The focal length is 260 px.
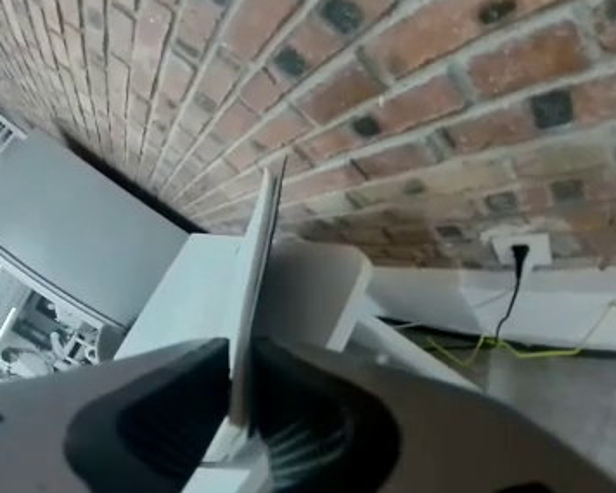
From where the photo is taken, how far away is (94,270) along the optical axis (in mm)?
835

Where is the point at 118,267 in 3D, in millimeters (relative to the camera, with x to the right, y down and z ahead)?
(-766, 110, 900)

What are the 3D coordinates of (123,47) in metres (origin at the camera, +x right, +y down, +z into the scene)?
(-0.288, -0.326, 0.281)

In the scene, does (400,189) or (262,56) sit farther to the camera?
(400,189)

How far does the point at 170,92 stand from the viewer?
363 mm

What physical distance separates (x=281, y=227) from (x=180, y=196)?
0.447 metres

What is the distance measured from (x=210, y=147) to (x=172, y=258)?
0.736 metres

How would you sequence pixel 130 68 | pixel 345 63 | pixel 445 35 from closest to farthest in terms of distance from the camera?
pixel 445 35
pixel 345 63
pixel 130 68

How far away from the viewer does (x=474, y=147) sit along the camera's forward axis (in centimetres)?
27.5

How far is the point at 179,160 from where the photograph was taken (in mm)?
605

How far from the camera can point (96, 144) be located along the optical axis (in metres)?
0.761

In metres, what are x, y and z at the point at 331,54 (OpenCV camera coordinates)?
(0.034, -0.196, 0.233)

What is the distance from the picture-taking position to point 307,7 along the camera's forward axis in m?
0.190

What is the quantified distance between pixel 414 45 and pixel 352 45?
0.060 meters

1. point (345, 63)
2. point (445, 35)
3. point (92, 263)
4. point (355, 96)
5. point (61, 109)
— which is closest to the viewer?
point (445, 35)

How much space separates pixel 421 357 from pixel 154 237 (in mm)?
1043

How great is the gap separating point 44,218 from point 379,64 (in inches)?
47.18

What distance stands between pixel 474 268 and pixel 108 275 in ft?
3.917

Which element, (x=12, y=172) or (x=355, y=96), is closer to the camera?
(x=355, y=96)

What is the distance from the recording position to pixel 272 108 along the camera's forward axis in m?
0.333

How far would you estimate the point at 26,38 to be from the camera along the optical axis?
0.272 meters

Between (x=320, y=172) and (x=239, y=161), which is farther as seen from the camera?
(x=239, y=161)

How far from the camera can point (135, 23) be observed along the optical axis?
0.234 metres
